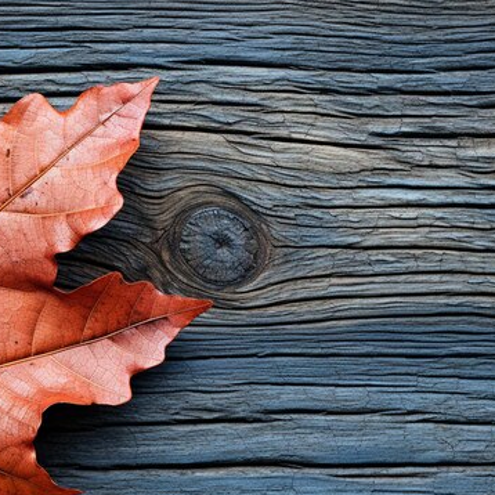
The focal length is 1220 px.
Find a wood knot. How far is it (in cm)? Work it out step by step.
Position in the image: (216, 241)
Edge pixels: (184, 191), (244, 284)
Span in the image = √((244 − 184)² + (284 − 191)²) = 111 px
Physical span ≈ 2.3 cm
Depth = focal length × physical span ÷ span in the image = 1220 × 2.3 ÷ 111 = 25.3 cm
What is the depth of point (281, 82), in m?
0.26
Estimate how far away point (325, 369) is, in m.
0.26
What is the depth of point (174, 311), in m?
0.24
